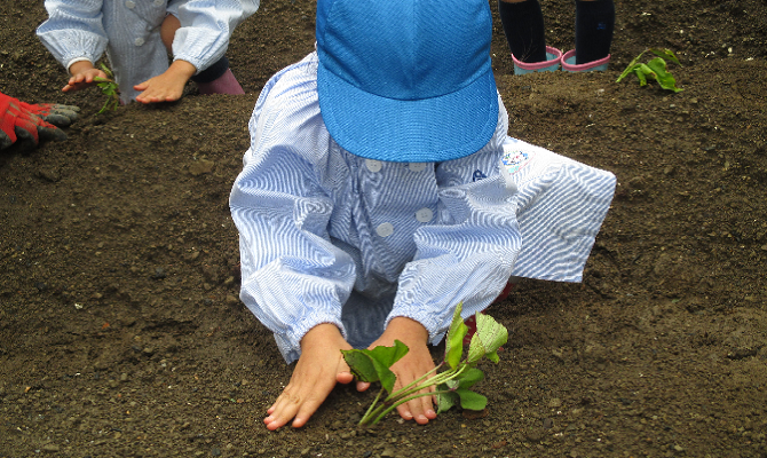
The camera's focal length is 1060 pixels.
Q1. whether the gardening glove at x=54, y=112 is farther from the viewer than the blue and white striped sleeve at x=287, y=219
Answer yes or no.
A1. Yes.

Q2. What's the as-the-crow-flies distance from the gardening glove at x=54, y=112 to the striped smock at x=395, y=224?
A2. About 69.7 cm.

Q3. The small green plant at x=440, y=377 and the striped smock at x=395, y=224: how much farther off is the second one?
A3. About 15.9 cm.

Q4. I'd like the distance from the camera to the cap brim.
A4. About 103.0 cm.

Q5. How far is the small green plant at x=440, y=377 to the cap brim at x=409, y=121?
A5. About 25.1 cm.

Q6. More than 100 cm between the camera and the spot at x=251, y=79? Answer yes or no.
A6. Yes.

Q7. From where this photo was taken, how far away is the spot at x=93, y=221?
A7. About 145.6 cm.

